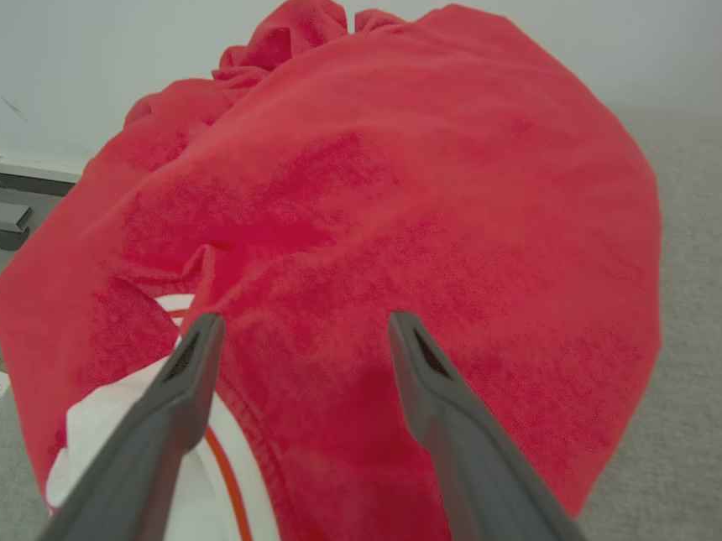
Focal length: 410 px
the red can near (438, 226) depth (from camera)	Not in frame
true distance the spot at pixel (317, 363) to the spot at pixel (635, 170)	154 mm
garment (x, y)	(389, 182)
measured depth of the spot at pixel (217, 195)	153 mm
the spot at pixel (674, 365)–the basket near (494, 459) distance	Not found
